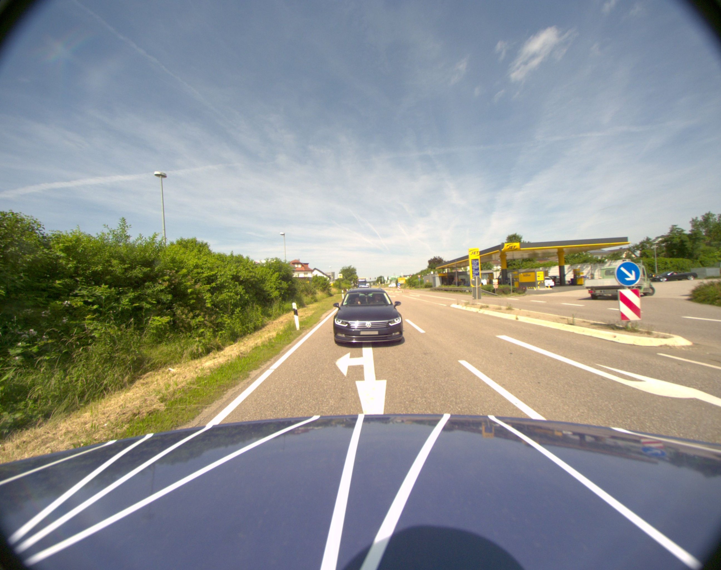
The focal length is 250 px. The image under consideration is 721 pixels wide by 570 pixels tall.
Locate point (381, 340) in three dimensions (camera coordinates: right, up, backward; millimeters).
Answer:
(478, -1276, -6150)

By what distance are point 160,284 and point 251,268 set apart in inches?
238

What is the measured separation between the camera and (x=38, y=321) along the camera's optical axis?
16.1ft

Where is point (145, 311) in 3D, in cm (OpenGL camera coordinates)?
(-590, -65, -691)

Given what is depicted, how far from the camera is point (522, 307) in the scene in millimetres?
15290

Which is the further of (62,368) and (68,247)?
(68,247)

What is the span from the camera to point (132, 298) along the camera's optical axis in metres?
7.06

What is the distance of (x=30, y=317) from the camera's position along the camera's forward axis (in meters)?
4.84

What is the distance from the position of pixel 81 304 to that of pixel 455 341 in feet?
30.0

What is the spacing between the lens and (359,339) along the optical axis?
6.30 m

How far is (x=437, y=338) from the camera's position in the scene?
25.1 ft

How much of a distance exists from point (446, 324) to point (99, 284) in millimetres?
11141

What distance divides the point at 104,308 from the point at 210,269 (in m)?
4.35

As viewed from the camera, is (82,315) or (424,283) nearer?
(82,315)

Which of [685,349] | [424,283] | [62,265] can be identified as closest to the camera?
[685,349]

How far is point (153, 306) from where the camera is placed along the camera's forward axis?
7.54 metres

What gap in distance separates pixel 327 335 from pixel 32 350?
6.39 meters

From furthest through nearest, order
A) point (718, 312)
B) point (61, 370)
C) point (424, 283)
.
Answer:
point (424, 283)
point (718, 312)
point (61, 370)

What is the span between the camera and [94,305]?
6.00 m

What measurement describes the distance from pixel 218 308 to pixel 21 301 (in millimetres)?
4859

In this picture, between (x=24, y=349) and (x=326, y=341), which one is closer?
(x=24, y=349)

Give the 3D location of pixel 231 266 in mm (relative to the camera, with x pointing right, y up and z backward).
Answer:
(-6622, 1088, -12829)

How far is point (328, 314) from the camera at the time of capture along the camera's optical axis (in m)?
15.3
